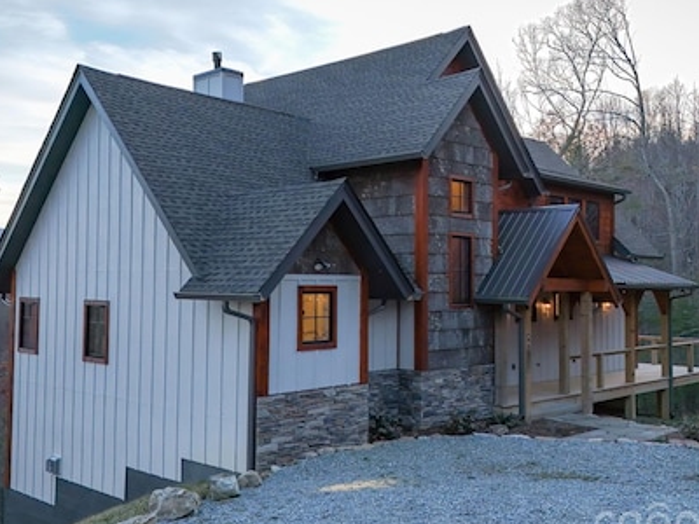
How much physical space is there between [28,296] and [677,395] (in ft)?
61.3

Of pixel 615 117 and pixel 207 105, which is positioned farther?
pixel 615 117

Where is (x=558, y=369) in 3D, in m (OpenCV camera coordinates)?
(4.59, 2.36, 15.95)

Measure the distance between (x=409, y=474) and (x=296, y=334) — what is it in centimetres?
226

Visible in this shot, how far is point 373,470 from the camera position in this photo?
28.1ft

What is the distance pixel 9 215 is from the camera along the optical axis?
11954 millimetres

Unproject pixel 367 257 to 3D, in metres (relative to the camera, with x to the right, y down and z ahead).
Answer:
(0.26, -0.06, 10.18)

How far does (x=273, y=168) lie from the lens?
12.1 m

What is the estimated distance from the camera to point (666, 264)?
28.0 metres

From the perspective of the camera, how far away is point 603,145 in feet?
103

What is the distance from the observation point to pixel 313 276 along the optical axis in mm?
9616

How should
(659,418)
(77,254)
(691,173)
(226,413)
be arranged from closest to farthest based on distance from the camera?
1. (226,413)
2. (77,254)
3. (659,418)
4. (691,173)

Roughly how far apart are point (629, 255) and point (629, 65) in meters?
14.4

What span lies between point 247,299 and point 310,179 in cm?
468

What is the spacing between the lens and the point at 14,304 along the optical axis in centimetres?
1261

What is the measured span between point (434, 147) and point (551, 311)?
6208 mm

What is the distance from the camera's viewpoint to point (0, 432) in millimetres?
24817

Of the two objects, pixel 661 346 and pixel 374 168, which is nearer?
pixel 374 168

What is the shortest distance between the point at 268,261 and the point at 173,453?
3068 mm

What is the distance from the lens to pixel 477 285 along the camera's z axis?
12418mm

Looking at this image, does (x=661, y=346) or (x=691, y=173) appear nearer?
(x=661, y=346)

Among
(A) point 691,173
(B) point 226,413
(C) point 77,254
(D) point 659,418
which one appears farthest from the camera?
(A) point 691,173

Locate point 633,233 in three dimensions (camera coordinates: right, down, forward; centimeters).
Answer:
(792, -81, 2022)
